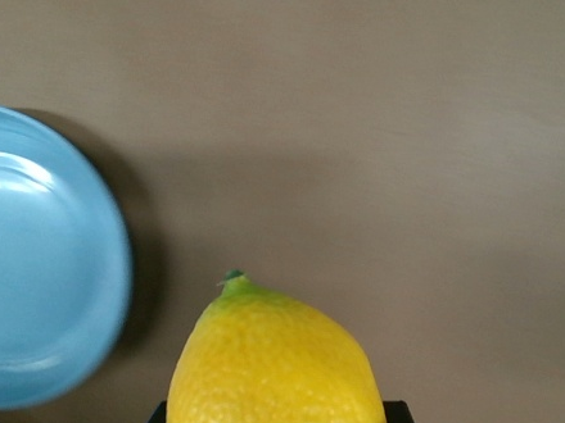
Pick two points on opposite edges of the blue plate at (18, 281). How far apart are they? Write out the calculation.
Physical size ~ 18.9 cm
Opposite edges: (17, 112), (17, 406)
Size in the image = 406 - 112 = 294 px
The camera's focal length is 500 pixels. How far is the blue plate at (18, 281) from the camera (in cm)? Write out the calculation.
Depth = focal length * physical size / size in the image = 500 * 18.9 / 294 = 32.1 cm
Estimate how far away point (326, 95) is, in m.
0.307
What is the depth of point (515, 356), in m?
0.330
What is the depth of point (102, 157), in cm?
31.9
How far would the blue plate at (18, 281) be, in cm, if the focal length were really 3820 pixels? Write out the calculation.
Depth = focal length * physical size / size in the image = 3820 * 18.9 / 294 = 245.6 cm
